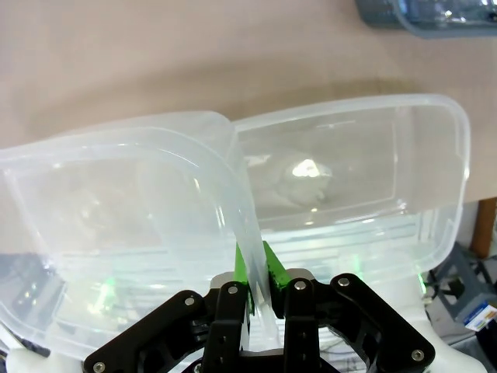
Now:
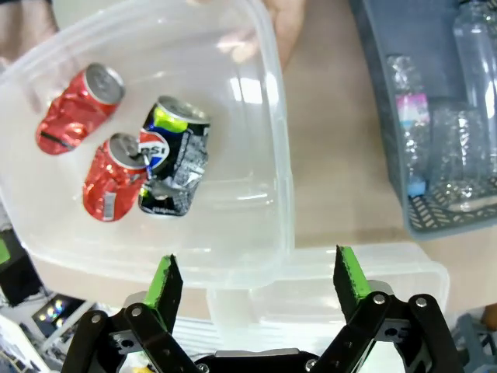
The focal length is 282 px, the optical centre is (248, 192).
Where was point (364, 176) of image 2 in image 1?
[330, 13]
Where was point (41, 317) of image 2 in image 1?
[20, 302]
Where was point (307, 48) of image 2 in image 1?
out of view
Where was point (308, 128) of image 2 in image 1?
out of view
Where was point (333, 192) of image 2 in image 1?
[294, 34]
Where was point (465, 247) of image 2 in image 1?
[468, 111]
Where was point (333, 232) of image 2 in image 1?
[302, 88]
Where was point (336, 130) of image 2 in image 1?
out of view
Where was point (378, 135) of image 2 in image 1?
out of view
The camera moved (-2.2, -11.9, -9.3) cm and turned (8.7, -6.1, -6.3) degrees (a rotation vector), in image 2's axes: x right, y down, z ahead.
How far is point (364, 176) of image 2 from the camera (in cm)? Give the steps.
Match in image 1: (330, 13)
Lens distortion: too large to triangulate
Estimated depth ≈ 35.8 cm
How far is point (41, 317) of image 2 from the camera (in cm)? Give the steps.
Match in image 1: (20, 302)
Lens distortion: too large to triangulate
Estimated depth ≈ 177.9 cm
